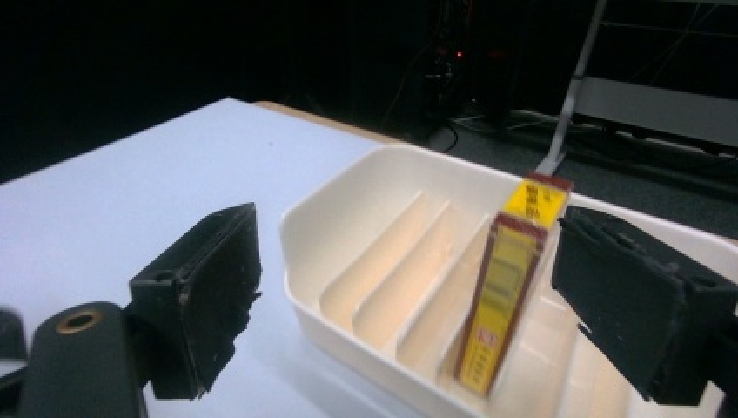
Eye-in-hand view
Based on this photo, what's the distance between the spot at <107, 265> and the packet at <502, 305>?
32.1 centimetres.

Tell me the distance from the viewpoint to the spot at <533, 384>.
23.0 centimetres.

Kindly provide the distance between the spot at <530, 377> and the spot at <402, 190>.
15.6 centimetres.

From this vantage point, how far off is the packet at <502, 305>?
18.1 centimetres.

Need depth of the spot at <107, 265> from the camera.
32.2 centimetres.

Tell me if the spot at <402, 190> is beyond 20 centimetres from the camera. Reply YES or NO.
YES.

